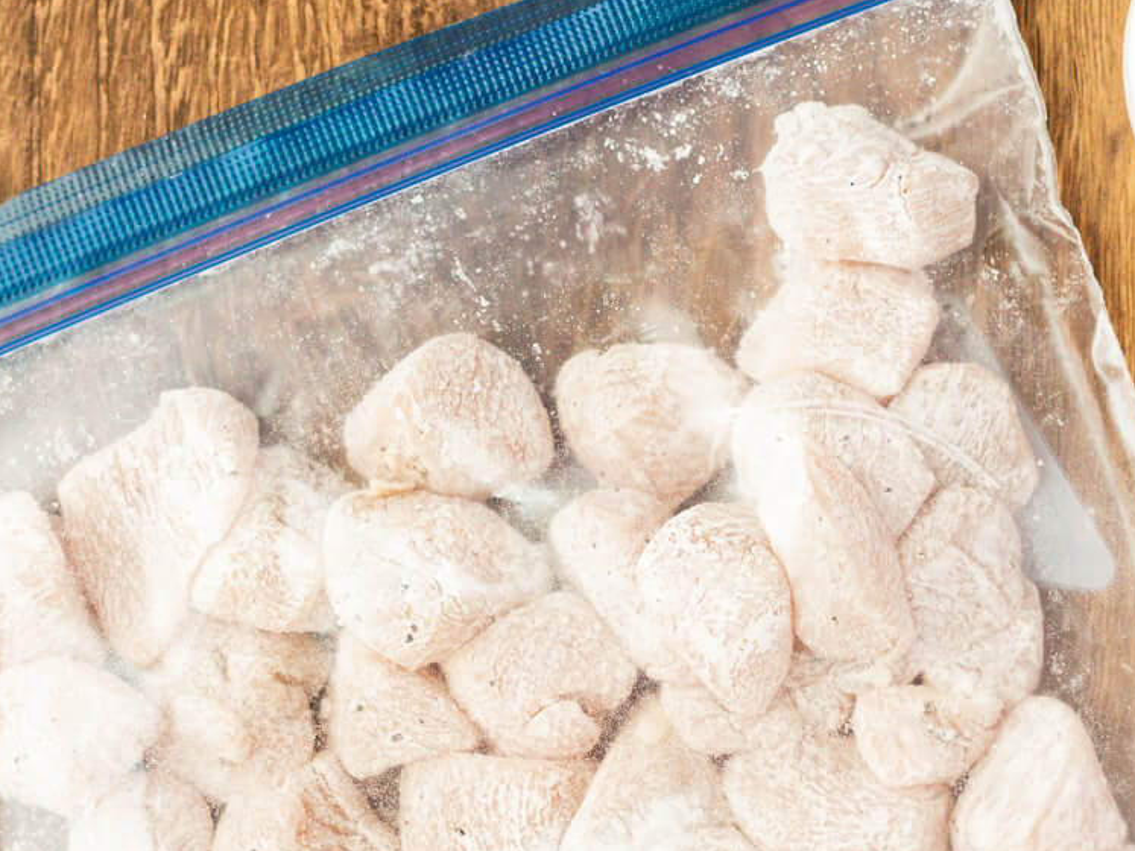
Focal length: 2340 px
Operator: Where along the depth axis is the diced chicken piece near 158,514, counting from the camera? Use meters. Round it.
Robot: 0.41
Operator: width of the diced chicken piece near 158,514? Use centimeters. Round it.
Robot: 3
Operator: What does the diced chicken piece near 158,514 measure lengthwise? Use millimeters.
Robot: 48
